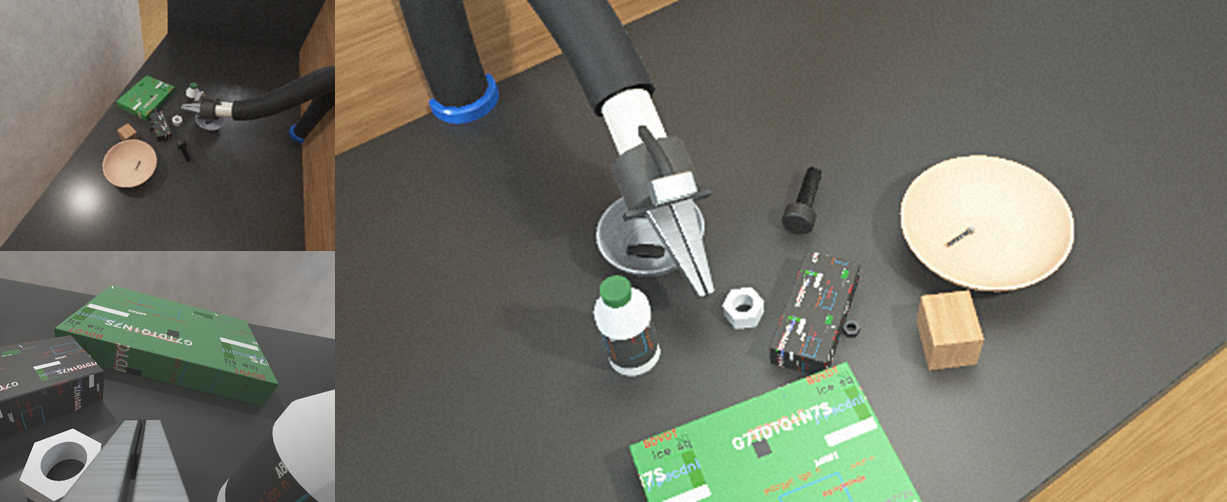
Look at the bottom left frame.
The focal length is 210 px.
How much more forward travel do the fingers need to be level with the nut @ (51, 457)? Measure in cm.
around 2.3 cm
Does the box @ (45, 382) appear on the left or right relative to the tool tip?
left
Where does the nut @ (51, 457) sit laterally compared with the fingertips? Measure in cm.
6.0 cm left
